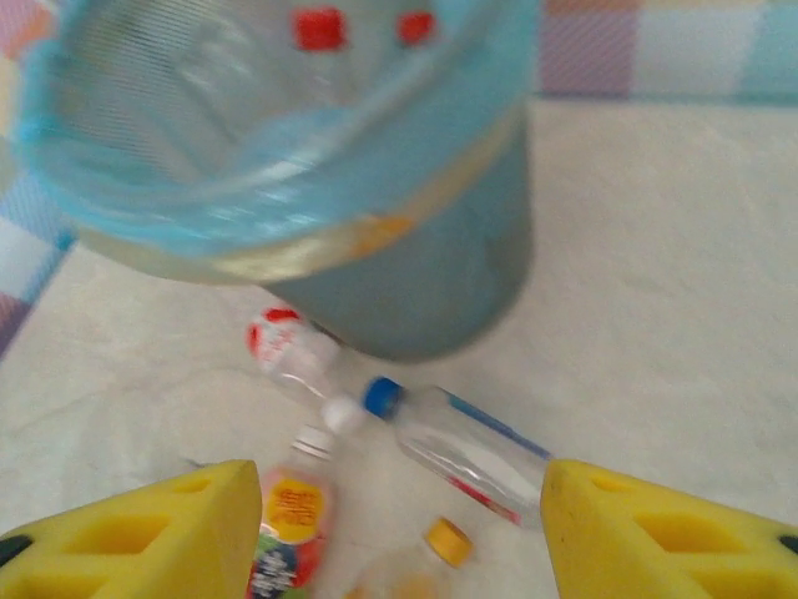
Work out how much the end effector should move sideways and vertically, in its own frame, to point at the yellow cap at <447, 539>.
Right by 33 mm, down by 209 mm
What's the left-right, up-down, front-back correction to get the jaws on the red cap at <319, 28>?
Left by 44 mm, up by 89 mm, forward by 246 mm
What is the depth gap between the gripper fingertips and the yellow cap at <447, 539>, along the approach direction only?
~151 mm
